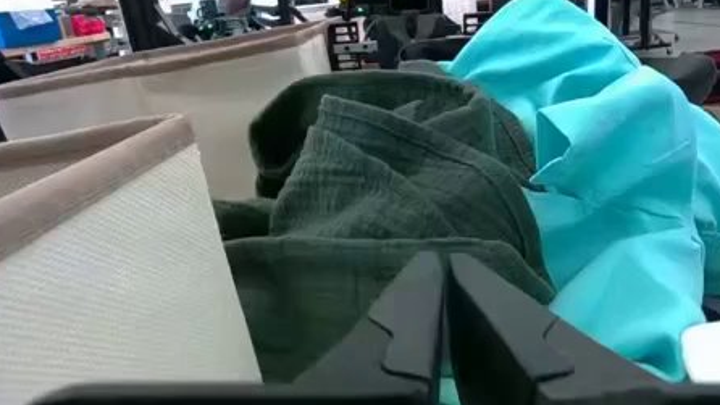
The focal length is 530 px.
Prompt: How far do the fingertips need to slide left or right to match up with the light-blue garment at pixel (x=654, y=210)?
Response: Best guess: 0.102 m right.

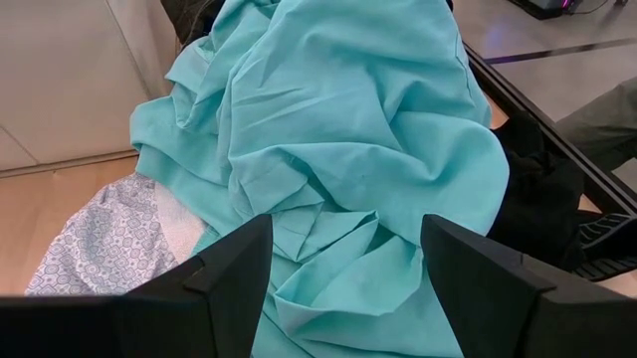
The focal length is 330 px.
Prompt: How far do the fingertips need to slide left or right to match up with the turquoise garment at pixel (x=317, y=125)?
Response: Best guess: 0.010 m left.

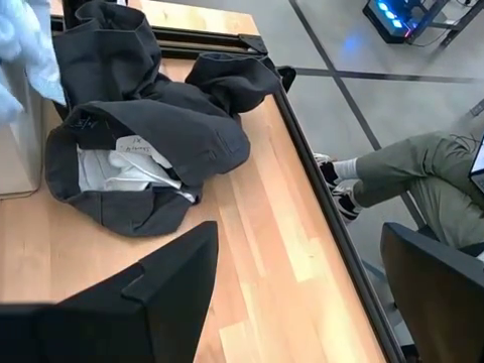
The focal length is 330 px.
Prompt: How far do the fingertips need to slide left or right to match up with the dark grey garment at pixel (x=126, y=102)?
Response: Best guess: 0.195 m left.

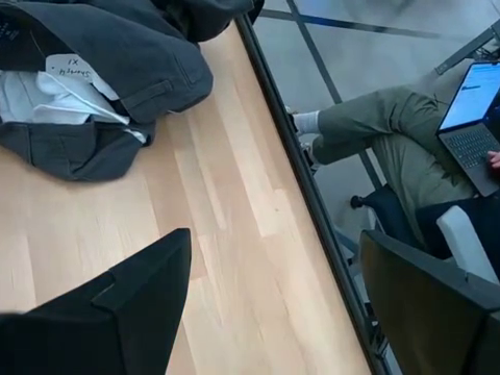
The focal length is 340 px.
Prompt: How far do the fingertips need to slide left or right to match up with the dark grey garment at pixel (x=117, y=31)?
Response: Best guess: 0.146 m left.

